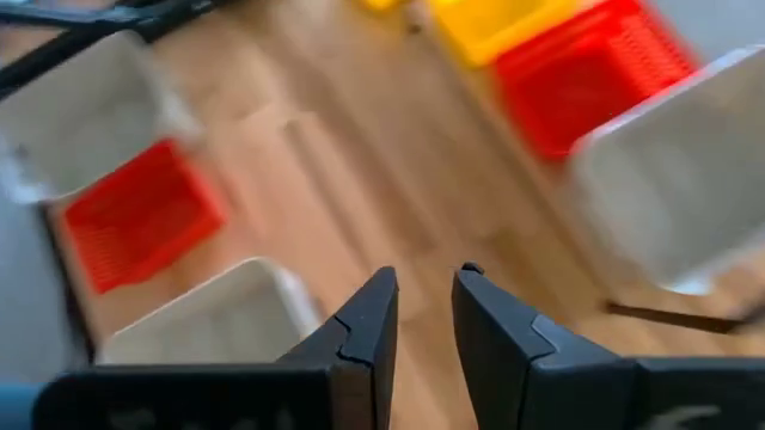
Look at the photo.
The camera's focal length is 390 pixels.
Scanning this image right to left, as in Arabic, would you reach the red basket near (145, 214) after or before the centre?
After.

Stitching this image onto the left end of a panorama, would the red basket near (145, 214) sit nearer the stitch line than the far edge?
No.

